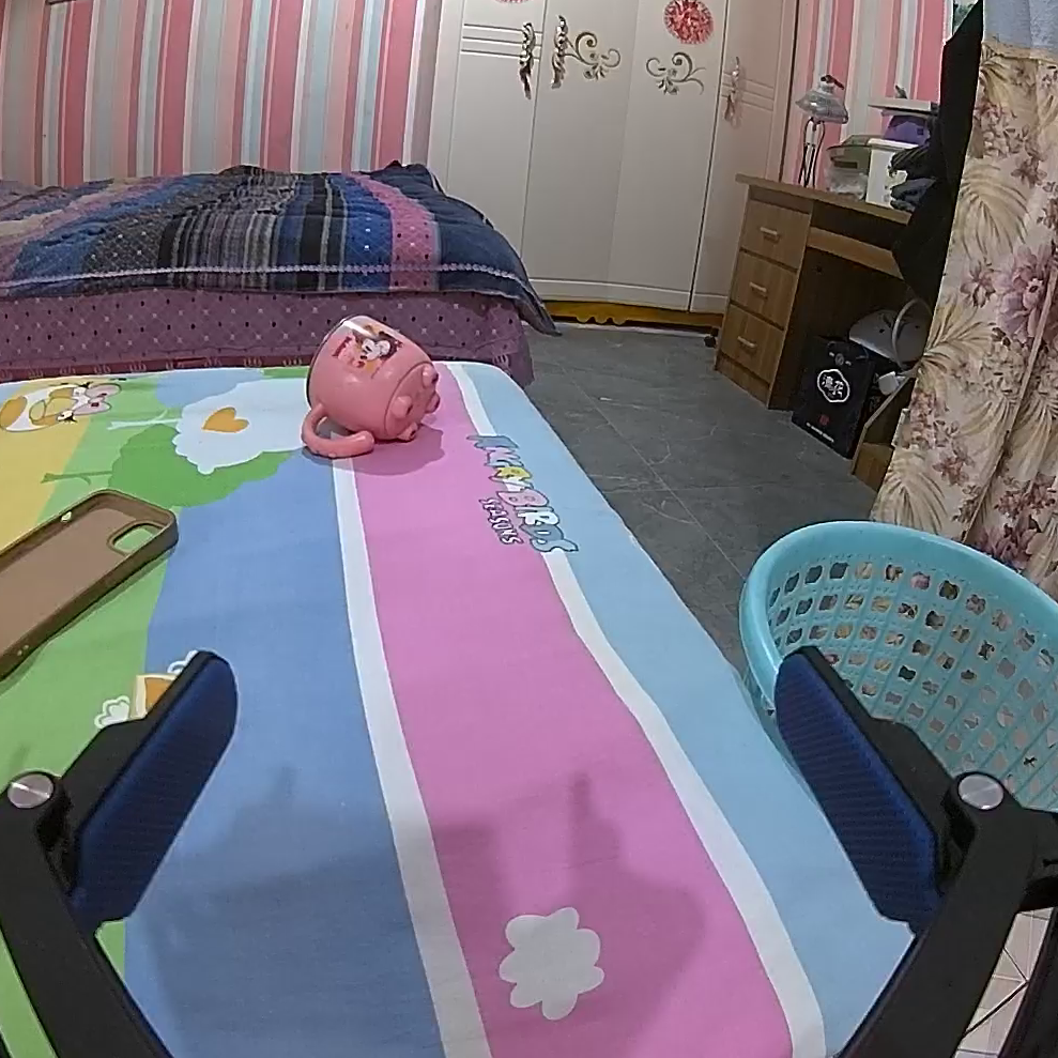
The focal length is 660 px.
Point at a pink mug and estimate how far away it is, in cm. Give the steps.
Position in the image: (371, 378)
Opposite edges: (335, 457), (401, 334)
Size in the image = √((401 - 335)² + (457 - 334)²) = 140 px
Real size ≈ 9.4 cm
Depth = focal length × real size / size in the image = 660 × 9.4 / 140 = 44.3 cm
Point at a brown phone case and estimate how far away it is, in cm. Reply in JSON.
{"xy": [15, 599], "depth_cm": 26.1}
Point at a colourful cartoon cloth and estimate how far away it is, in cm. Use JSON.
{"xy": [502, 874], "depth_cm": 18.9}
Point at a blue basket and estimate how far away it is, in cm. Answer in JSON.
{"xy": [948, 643], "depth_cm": 37.1}
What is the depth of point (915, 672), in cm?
38.9
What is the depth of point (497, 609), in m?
0.312
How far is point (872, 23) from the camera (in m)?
1.888
